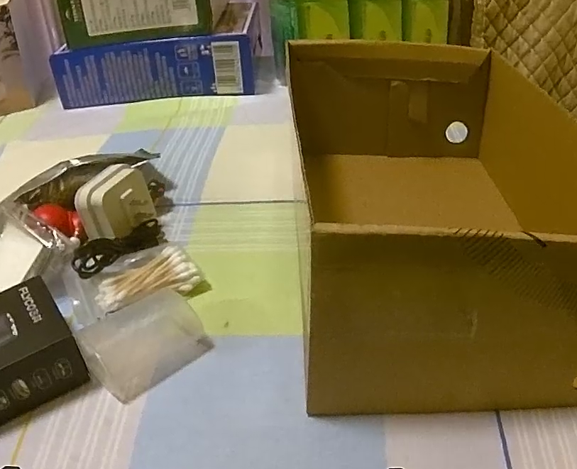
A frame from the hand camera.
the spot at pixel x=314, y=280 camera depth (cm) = 24.6
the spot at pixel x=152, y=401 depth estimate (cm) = 31.3
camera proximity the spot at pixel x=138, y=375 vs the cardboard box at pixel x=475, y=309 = cardboard box at pixel x=475, y=309
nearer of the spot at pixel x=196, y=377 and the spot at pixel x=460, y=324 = spot at pixel x=460, y=324
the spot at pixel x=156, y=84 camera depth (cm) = 71.0
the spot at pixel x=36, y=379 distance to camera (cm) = 29.3
